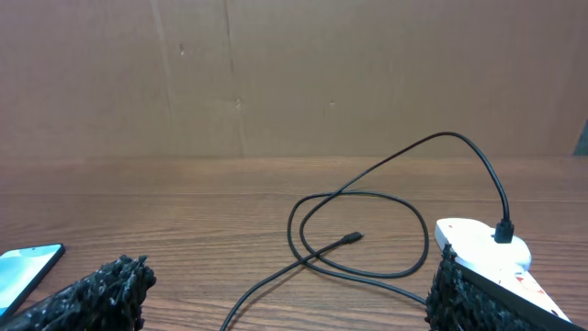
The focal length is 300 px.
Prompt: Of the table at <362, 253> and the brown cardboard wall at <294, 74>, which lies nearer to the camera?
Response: the table

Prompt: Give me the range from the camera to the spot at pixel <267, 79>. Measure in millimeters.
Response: 585 millimeters

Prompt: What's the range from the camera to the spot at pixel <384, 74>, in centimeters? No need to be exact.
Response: 56 centimeters

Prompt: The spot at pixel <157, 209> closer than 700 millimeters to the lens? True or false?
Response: true

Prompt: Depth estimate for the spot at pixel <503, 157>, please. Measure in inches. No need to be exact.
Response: 23 inches

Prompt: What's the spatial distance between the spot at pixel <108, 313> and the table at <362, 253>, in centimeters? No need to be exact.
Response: 32 centimeters

